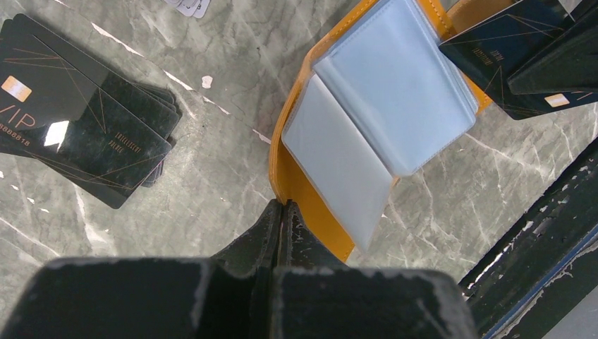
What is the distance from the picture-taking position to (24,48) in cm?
14.8

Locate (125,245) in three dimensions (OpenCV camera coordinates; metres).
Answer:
(-0.113, 0.048, 0.198)

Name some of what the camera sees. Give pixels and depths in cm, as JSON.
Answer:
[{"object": "thin dark card", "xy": [509, 49], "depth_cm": 15.7}]

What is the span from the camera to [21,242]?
186 mm

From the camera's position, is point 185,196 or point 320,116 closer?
point 320,116

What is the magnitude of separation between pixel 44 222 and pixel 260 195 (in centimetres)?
13.3

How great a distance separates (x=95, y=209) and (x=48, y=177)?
1.20 inches

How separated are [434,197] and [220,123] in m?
0.161

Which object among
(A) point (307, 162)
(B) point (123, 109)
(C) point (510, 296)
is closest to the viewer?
(A) point (307, 162)

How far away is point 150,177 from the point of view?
0.185 meters

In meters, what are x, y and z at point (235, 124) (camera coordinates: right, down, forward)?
(-0.038, -0.028, 0.183)

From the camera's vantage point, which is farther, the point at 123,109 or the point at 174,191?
the point at 174,191

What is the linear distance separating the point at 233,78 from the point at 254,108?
0.021 meters

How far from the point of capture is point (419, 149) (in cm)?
19.1

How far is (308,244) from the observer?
89 mm

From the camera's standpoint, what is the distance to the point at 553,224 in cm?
25.4

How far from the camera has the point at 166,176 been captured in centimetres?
18.7

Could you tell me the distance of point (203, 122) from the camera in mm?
180
